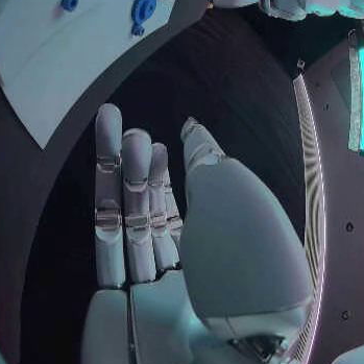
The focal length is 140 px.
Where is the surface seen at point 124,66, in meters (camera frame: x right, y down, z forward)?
(-0.138, -0.211, 0.273)

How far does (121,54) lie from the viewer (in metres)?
0.231

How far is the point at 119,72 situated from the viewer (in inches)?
10.55

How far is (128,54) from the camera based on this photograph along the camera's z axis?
0.257 metres

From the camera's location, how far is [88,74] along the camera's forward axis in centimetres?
17.3

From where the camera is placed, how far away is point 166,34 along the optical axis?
1.196 feet

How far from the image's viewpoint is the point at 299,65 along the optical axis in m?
2.022

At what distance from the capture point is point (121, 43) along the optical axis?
0.666 ft

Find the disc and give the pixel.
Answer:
(143, 8)

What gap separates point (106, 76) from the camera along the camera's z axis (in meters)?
0.233

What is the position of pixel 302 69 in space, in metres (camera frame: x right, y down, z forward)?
(2.644, -2.124, 2.048)
